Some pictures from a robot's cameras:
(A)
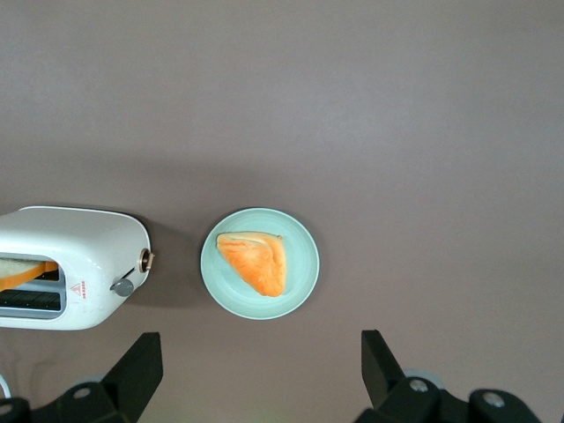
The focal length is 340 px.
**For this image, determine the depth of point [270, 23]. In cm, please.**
51.7

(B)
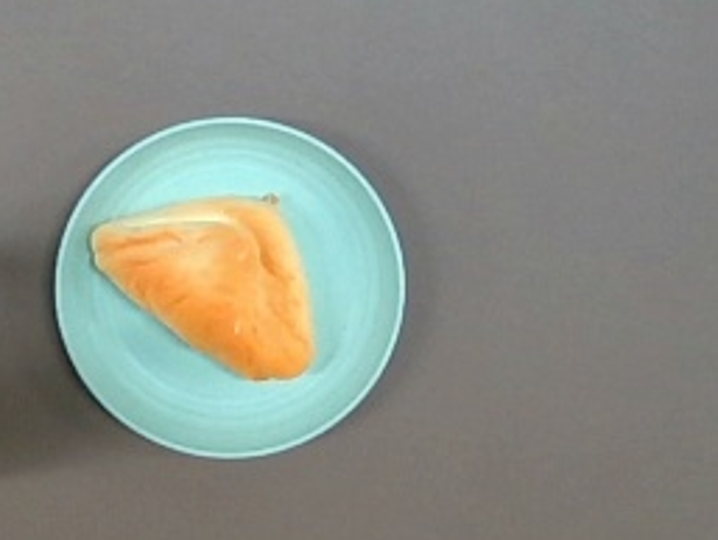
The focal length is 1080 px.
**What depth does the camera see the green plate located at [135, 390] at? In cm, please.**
62.6

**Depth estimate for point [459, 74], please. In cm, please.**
62.6

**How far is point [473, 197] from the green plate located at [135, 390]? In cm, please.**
22.8

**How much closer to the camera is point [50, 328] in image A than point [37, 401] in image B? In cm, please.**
19.2

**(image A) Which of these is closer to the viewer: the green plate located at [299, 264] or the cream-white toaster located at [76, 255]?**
cream-white toaster

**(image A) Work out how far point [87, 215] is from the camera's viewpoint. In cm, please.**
52.8

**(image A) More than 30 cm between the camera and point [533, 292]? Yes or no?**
yes

